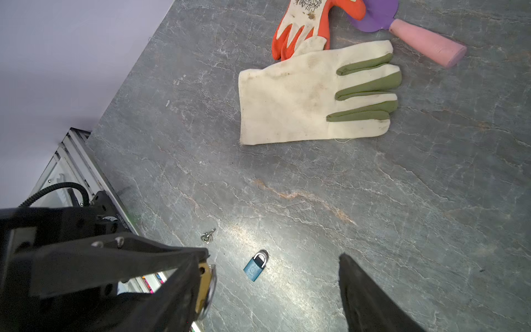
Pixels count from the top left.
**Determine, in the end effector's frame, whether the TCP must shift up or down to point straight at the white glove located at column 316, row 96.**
For pointing at the white glove located at column 316, row 96, the required vertical shift in gripper coordinates is up.

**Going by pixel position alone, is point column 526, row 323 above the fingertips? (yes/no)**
No.

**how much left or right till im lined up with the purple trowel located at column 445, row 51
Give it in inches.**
Approximately 8.9 in right.

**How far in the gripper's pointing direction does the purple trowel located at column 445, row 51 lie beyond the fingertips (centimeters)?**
The purple trowel located at column 445, row 51 is 20.5 cm ahead.

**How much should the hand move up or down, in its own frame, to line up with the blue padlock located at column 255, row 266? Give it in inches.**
For the arm to point straight at the blue padlock located at column 255, row 266, its up/down shift in the gripper's frame is 7.5 in down.

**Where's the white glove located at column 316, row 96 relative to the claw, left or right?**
Hmm, right.

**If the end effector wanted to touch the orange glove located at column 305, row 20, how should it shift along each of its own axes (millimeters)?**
It's 67 mm right, 144 mm up and 325 mm forward.

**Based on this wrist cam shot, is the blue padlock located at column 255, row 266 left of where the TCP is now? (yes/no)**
yes

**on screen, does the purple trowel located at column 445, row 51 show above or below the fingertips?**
The purple trowel located at column 445, row 51 appears above the fingertips in the photo.

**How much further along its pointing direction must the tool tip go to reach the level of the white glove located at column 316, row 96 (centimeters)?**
Estimated 25.8 cm.

